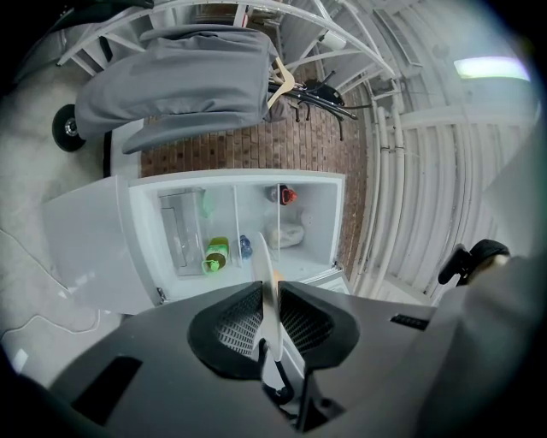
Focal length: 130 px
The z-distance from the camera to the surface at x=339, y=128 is 637 millimetres.
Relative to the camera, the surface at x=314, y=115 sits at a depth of 966 millimetres.
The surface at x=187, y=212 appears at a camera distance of 456 millimetres.
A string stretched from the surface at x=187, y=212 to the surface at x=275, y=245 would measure 510 millimetres.
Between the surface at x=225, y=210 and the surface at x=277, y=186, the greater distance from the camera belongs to the surface at x=225, y=210.
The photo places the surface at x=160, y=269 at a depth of 368 millimetres.
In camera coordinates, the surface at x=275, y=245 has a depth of 767 millimetres.
